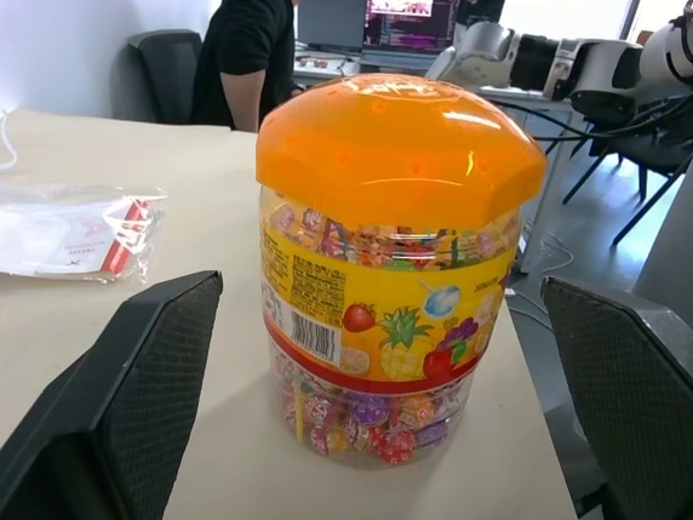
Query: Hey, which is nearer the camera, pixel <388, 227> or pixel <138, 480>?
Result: pixel <138, 480>
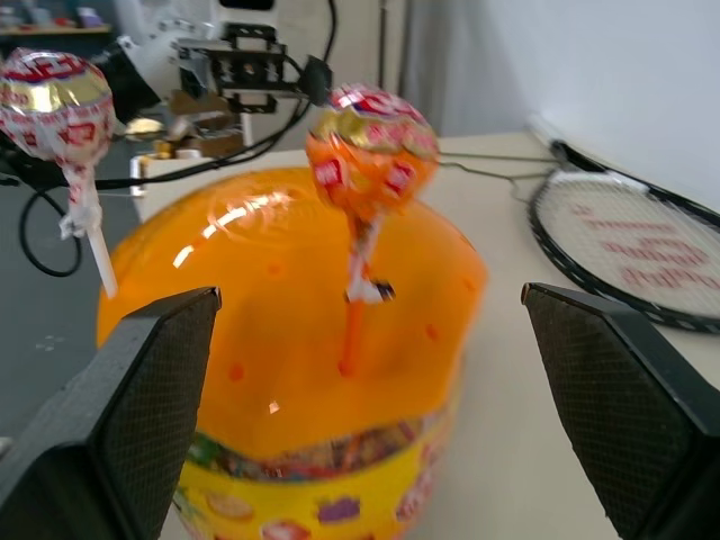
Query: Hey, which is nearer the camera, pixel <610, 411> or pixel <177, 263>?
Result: pixel <610, 411>
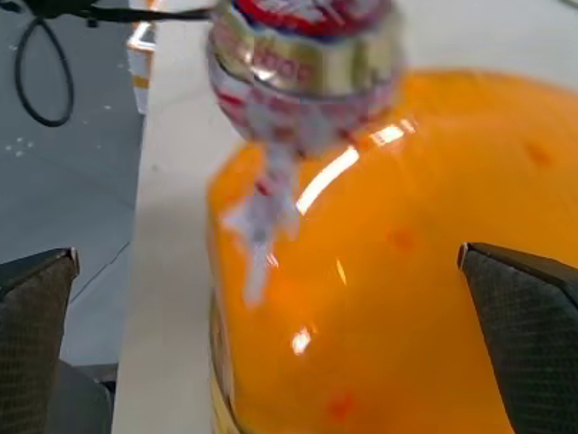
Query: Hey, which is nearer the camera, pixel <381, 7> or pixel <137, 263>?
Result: pixel <381, 7>
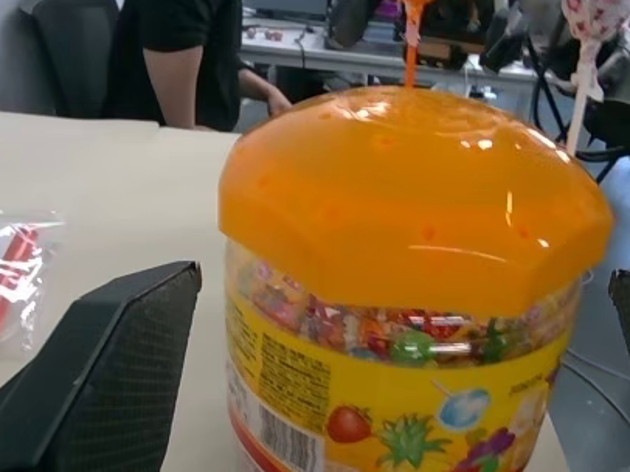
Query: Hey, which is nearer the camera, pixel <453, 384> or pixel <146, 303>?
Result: pixel <146, 303>
